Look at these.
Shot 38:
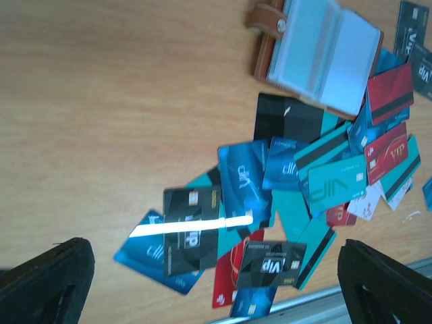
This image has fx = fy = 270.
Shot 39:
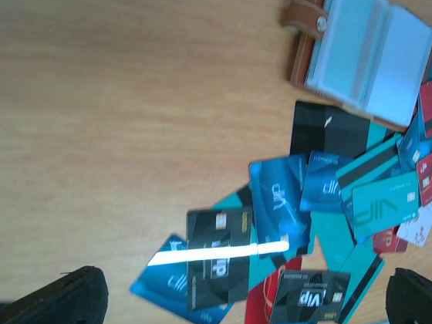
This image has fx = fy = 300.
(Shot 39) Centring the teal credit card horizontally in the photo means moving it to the left.
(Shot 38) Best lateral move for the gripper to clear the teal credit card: left.
